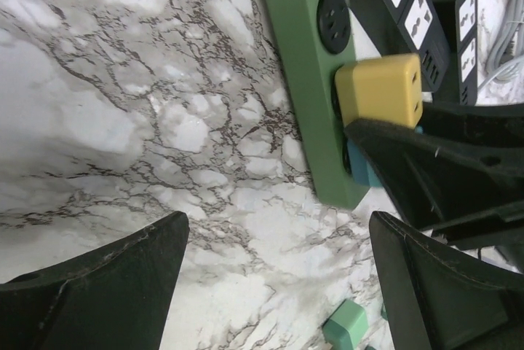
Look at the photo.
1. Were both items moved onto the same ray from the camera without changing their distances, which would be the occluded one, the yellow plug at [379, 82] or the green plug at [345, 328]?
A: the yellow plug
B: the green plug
B
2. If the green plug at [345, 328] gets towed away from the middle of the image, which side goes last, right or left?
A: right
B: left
B
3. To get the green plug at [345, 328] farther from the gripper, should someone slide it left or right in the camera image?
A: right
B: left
A
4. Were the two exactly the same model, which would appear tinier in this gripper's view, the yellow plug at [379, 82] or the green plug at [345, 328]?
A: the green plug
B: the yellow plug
A
